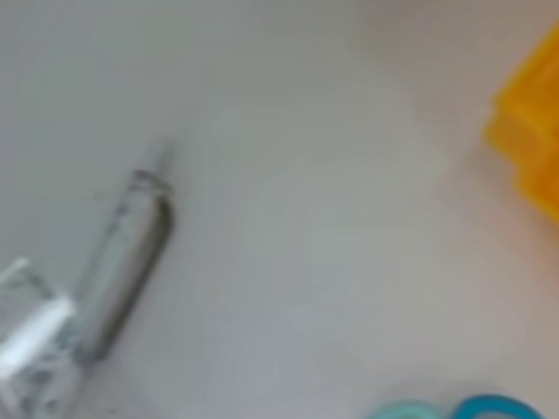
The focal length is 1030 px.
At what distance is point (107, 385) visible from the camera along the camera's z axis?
0.255 metres

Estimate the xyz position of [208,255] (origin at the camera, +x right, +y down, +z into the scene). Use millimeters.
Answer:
(-19, 12, 270)

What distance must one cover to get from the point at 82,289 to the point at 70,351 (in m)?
0.016

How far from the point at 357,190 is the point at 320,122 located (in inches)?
0.85

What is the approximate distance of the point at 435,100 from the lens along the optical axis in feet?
0.938

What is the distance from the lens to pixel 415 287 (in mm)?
272

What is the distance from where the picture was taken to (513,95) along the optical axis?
222 millimetres

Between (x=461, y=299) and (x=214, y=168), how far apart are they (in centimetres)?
7.3

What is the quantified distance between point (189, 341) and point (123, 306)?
1.9cm

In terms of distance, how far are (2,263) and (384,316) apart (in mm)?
100

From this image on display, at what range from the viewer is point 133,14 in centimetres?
28.7

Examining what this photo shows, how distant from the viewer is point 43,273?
0.853 ft

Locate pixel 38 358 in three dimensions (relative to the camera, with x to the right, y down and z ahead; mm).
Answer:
(-60, 37, 253)

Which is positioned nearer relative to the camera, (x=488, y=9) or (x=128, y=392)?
(x=128, y=392)

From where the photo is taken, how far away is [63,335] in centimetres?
25.5

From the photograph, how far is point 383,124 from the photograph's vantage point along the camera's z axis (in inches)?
11.14

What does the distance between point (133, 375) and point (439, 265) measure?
0.084 meters

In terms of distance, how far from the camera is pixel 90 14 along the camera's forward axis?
0.287 metres

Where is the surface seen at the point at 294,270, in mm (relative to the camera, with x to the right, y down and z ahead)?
(4, 16, 271)
